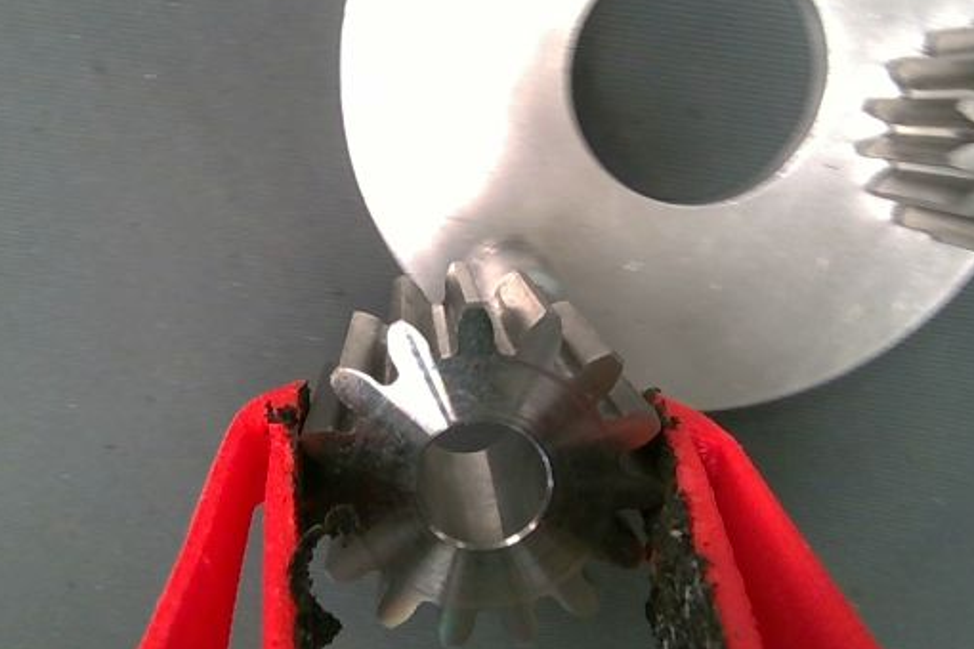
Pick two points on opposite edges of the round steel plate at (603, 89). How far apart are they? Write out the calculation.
Real span ≈ 11.1 cm
Endpoints: (342, 89), (892, 89)
Apparent span = 892 - 342 = 550 px
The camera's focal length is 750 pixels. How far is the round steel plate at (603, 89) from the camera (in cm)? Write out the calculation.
Distance = focal length · real span / apparent span = 750 · 11.1 / 550 = 15.1 cm
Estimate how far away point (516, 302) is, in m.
0.093
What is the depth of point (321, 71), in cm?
15.5
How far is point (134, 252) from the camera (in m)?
0.164
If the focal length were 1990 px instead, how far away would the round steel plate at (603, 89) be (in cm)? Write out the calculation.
Distance = focal length · real span / apparent span = 1990 · 11.1 / 550 = 40.2 cm
